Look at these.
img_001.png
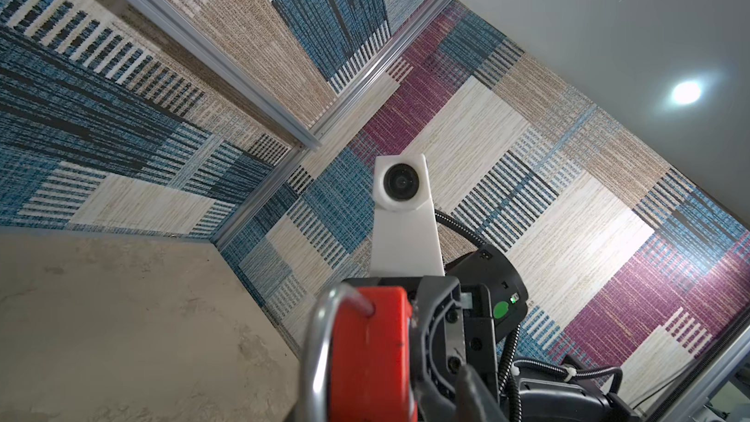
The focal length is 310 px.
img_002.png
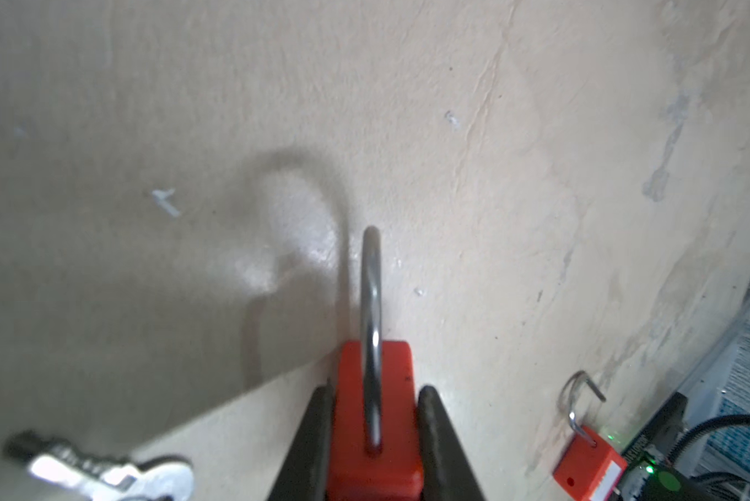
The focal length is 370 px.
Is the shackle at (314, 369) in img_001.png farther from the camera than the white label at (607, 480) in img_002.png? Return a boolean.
False
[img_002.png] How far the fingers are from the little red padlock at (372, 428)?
Roughly 2.2cm.
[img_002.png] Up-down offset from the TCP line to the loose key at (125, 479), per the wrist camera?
Down by 0.5cm.
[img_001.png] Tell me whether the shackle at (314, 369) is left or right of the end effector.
Left.
